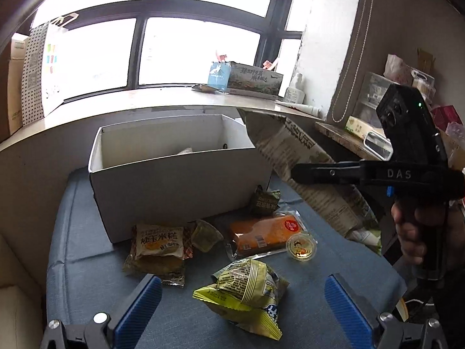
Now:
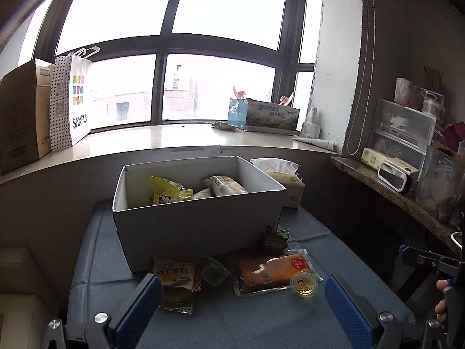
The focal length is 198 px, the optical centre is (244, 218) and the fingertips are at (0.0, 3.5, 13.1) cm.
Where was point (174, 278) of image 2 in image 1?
[162, 245]
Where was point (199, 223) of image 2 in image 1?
[186, 182]
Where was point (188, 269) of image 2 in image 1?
[176, 234]
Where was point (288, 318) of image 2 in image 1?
[287, 283]
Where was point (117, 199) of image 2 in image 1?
[92, 160]
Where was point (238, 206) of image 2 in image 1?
[226, 162]
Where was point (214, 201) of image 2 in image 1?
[200, 156]
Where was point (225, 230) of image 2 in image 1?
[213, 189]
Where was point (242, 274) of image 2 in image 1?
[235, 237]
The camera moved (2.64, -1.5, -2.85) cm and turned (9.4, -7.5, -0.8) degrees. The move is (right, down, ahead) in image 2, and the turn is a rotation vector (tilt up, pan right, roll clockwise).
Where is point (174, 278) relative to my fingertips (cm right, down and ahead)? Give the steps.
Same point in image 1: (162, 245)
Lens distortion: small
Without the rotation = (162, 245) rotated by (-9.4, 7.5, 0.8) degrees = (188, 276)
Shift in x = 188 - 174 = 14 px
Pixels from centre = 188 - 244 = -56 px
Depth = (focal length · move right - pixels from centre · move ahead) / shift = (198 · 2.64 - (-56) · (-2.85)) / 14 = (522.72 - 159.6) / 14 = 363.12 / 14 = 25.9 cm
Right of the camera ≈ -10.0 cm
Down from the camera ≈ 8.6 cm
From the fingertips = (right, down, depth) - fingertips = (-10.0, 8.6, 25.9) - (0.0, 3.5, 13.1) = (-10.0, 5.1, 12.8) cm
Would closing now pinch that exact spot? no
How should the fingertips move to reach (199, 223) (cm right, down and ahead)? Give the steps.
Same point in image 1: (186, 182)
Lens distortion: too large to triangulate
Estimated depth ≈ 29.9 cm
Right of the camera = (x - centre x) · depth / focal length = (199 - 244) · 29.9 / 198 = -6.8 cm
Down from the camera = (y - centre y) · depth / focal length = (223 - 218) · 29.9 / 198 = 0.8 cm
From the fingertips = (right, down, depth) - fingertips = (-6.8, 0.8, 29.9) - (0.0, 3.5, 13.1) = (-6.8, -2.7, 16.8) cm
Would closing now pinch that exact spot? no
